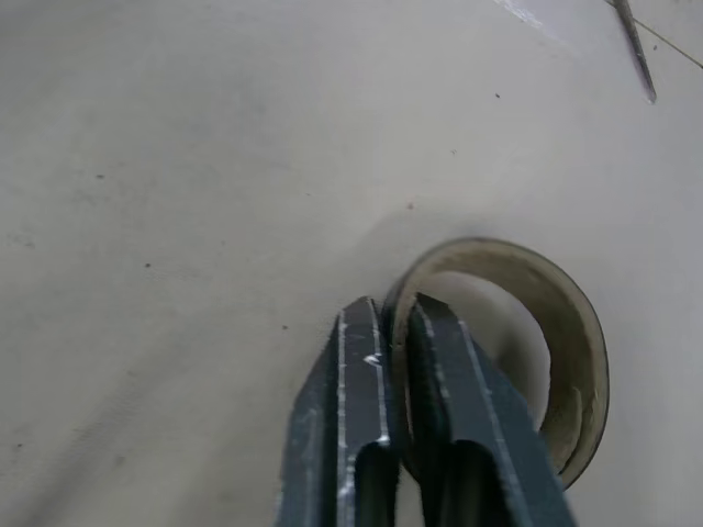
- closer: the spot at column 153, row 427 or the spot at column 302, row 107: spot at column 153, row 427
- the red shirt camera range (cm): no red shirt in view
